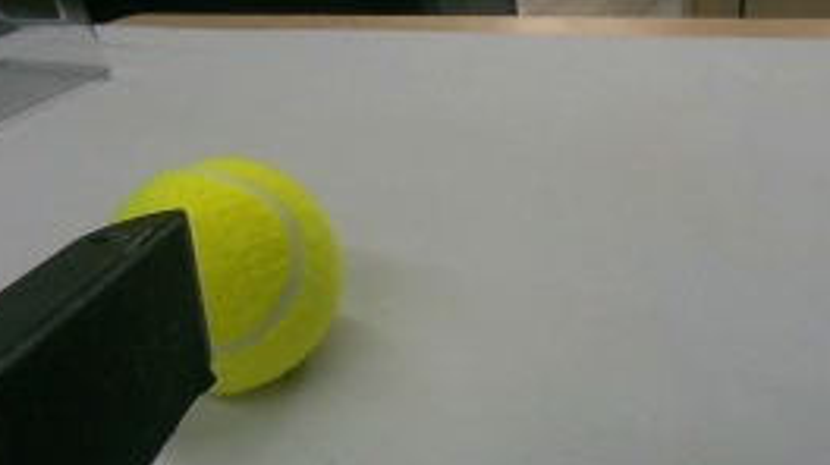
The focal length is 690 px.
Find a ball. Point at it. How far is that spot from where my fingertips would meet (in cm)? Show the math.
Where the fingertips would meet: pixel (546, 284), depth ≈ 11.2 cm
Ball: pixel (253, 259), depth ≈ 17.2 cm
Forward = object depth - fingertip depth = 17.2 - 11.2 = 6.0 cm
Right of the fingertips ≈ -6.9 cm
Down from the fingertips ≈ -0.3 cm
Straight-line distance = √(forward² + right² + down²) = √(6.0² + (-6.9)² + (-0.3)²) = 9.1 cm
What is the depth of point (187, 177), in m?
0.182
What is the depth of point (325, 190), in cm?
30.4
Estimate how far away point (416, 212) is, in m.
0.276
